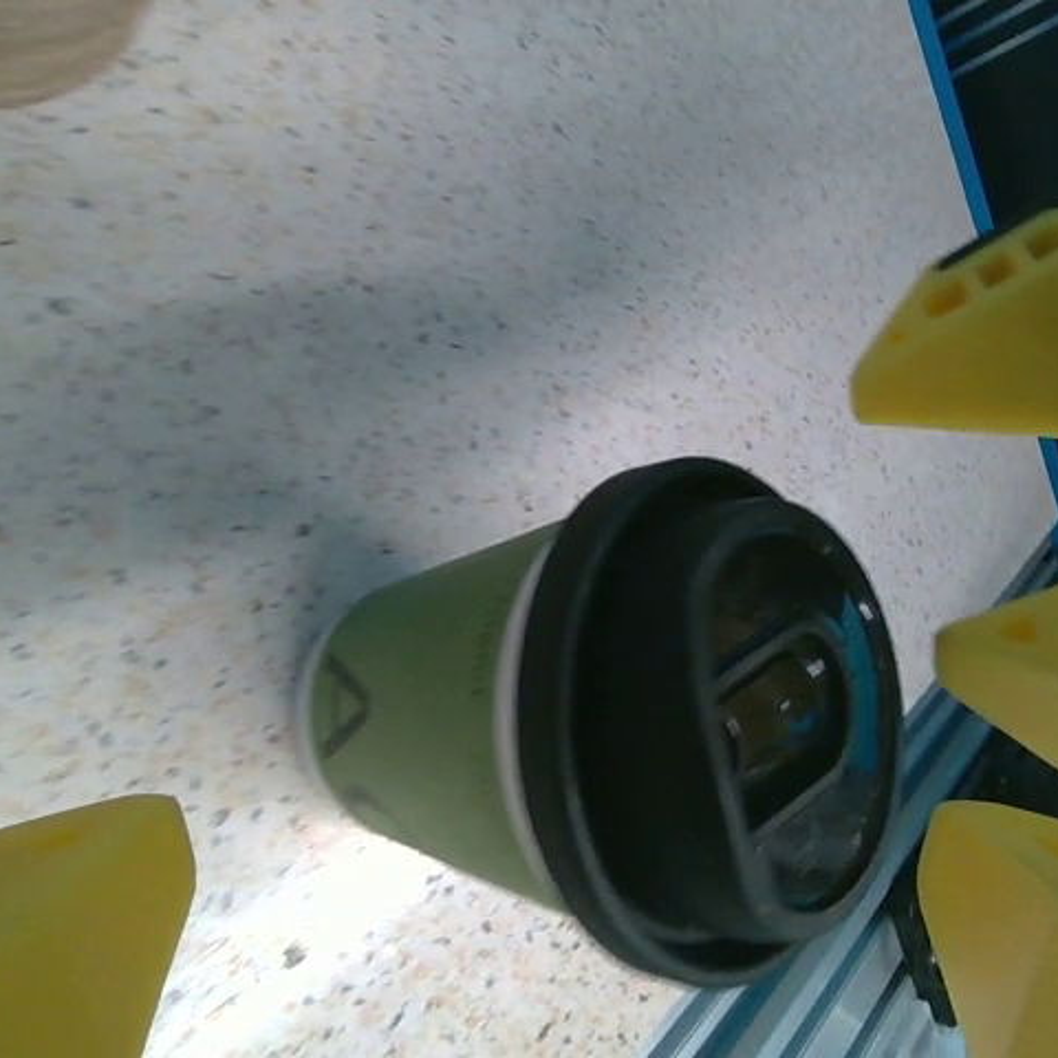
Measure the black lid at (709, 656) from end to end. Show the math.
Actual size ≈ 8.3 cm
Edges: (709, 461), (709, 986)
Size in the image = 986 - 461 = 525 px
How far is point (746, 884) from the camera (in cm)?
11.5
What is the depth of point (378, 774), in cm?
16.7
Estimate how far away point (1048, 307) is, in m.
0.187
